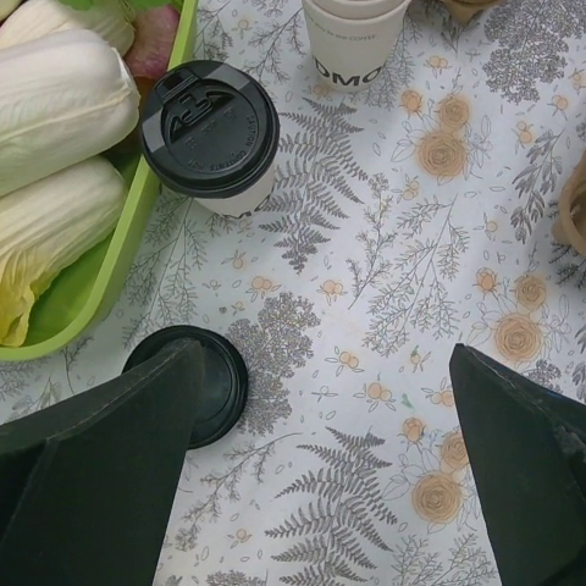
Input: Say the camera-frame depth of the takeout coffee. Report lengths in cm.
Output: 30.0
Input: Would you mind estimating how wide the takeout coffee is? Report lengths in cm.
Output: 8.8
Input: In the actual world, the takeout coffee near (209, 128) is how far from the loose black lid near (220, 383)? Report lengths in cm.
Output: 18.3
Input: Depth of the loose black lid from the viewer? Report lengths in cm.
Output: 36.4
